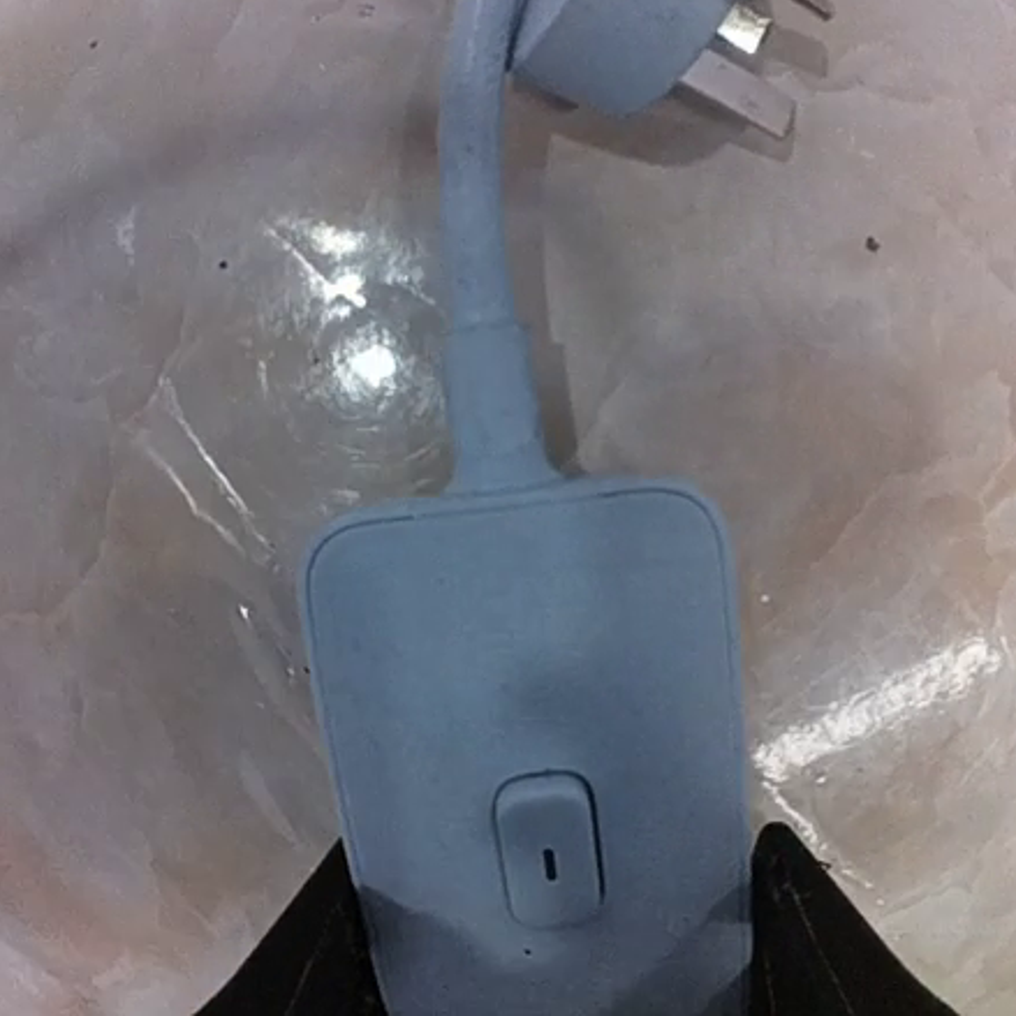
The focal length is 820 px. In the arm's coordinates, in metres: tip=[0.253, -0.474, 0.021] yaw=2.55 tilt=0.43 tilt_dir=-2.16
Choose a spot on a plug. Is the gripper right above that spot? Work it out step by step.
Plug: pixel (635, 15)
Where the gripper would land: (563, 866)
Error right in the image ≈ 0.009 m
Error up in the image ≈ 0.098 m
Image right, in the arm's axes = (cos(yaw), sin(yaw)) = (cos(2.55), sin(2.55)) = (-0.830, 0.558)
Image up, in the arm's axes = (-sin(yaw), cos(yaw)) = (-0.558, -0.830)
Move = error right × image right + error up × image up = 0.009 × (-0.830, 0.558) + 0.098 × (-0.558, -0.830) = (-0.062, -0.076) m
Target = tip + move = (0.253, -0.474) + (-0.062, -0.076) = (0.191, -0.550) m
Length of the move = √((-0.062)² + (-0.076)²) = 0.098 m
Lined up (within 0.02 m)? 0.098 ≥ 0.02, so no
